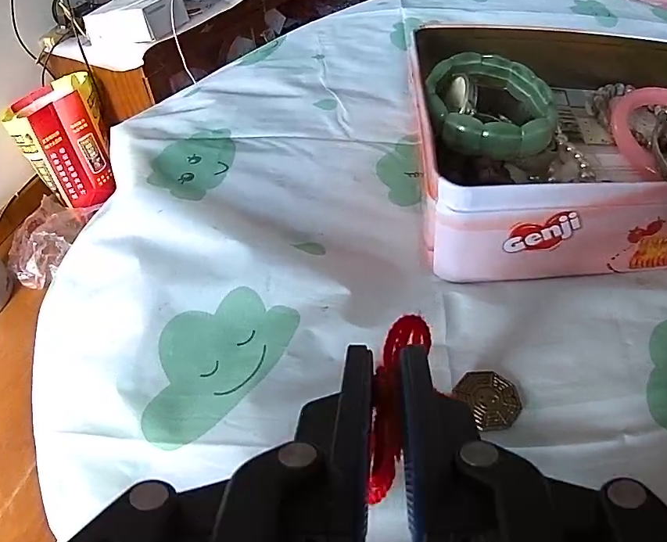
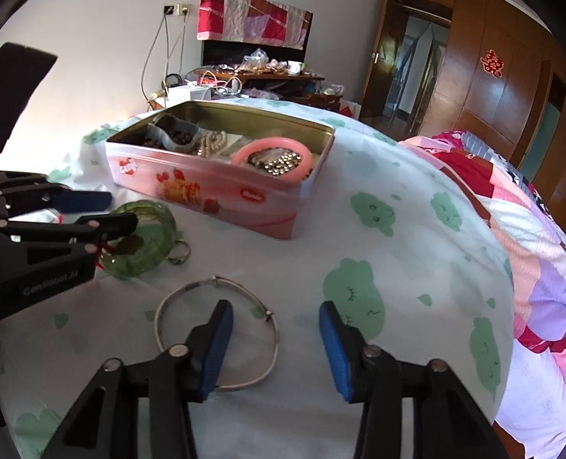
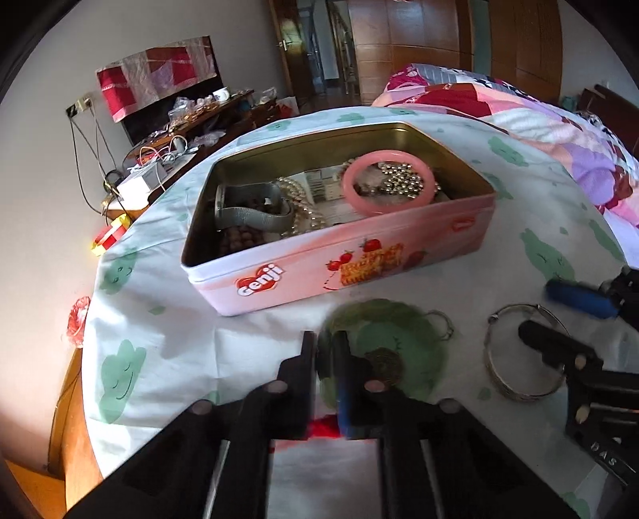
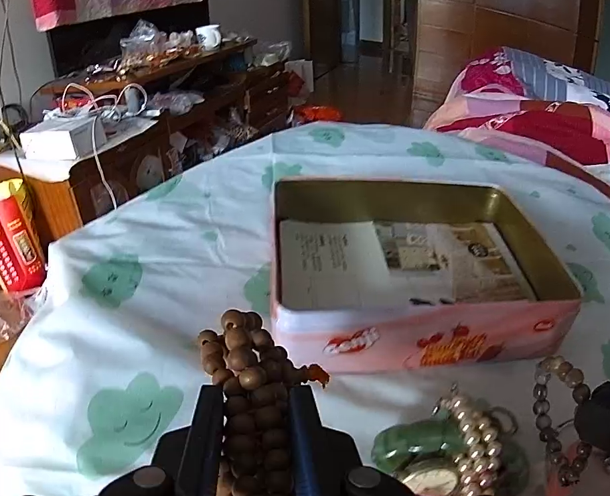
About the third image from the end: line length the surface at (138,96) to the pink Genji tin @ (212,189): 147.1 cm
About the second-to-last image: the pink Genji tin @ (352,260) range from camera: 13.2 cm
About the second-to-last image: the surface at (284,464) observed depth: 8.6 cm
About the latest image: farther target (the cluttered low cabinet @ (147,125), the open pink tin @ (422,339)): The cluttered low cabinet
